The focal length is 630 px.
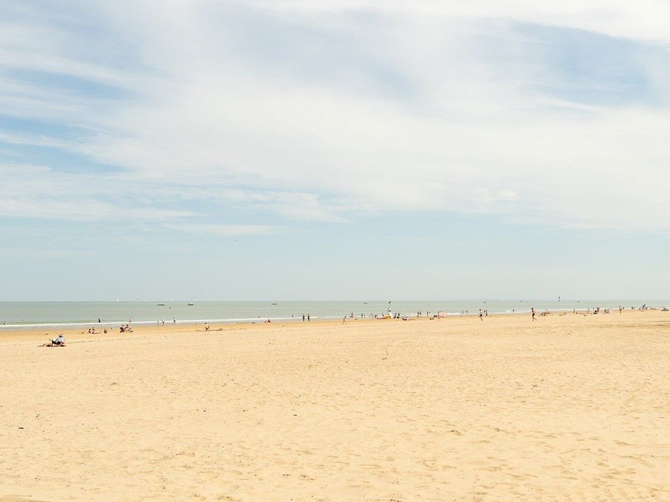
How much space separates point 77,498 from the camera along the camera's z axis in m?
7.82

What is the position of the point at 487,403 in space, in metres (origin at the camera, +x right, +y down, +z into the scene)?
(3.27, 3.27, 13.08)

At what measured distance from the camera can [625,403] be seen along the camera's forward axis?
12271 mm

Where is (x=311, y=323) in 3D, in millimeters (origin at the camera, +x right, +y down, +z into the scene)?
(-2300, 7951, 69376)

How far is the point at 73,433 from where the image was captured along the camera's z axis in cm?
1164

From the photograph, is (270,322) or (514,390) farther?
(270,322)

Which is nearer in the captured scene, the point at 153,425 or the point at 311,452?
the point at 311,452

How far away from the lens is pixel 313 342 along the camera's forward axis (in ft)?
109

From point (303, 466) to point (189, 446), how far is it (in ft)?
7.97

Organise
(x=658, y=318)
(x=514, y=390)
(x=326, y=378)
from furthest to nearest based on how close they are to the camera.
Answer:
1. (x=658, y=318)
2. (x=326, y=378)
3. (x=514, y=390)

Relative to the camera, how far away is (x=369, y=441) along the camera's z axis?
10043mm

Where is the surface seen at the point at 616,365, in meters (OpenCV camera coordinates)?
(8.82, 3.61, 18.74)

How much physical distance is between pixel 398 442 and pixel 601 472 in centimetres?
323

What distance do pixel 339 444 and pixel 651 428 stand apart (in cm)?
524

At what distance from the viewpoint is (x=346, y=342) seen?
32.7m

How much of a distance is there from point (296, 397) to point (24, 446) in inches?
221

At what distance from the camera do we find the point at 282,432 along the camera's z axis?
36.3 feet

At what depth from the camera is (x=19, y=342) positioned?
42.3 m

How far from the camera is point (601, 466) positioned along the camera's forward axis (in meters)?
8.01

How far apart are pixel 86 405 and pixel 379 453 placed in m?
8.18

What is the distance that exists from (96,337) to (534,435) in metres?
44.1

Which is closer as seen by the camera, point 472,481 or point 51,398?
point 472,481

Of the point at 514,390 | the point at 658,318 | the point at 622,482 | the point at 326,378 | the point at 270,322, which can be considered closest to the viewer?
the point at 622,482
